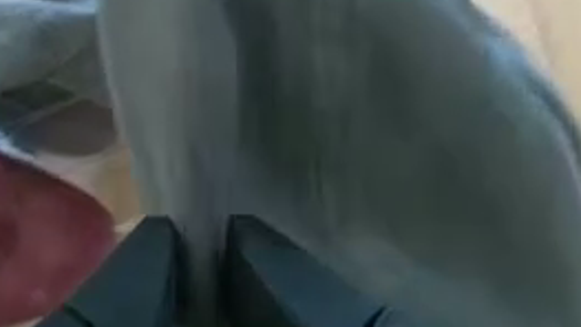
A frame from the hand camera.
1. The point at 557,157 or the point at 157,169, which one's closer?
The point at 157,169.
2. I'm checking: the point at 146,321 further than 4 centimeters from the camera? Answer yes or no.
Yes.
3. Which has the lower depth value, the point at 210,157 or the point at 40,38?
The point at 210,157.
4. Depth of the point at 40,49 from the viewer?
46.0 centimeters.
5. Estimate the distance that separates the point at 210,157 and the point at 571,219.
6.6 centimeters.
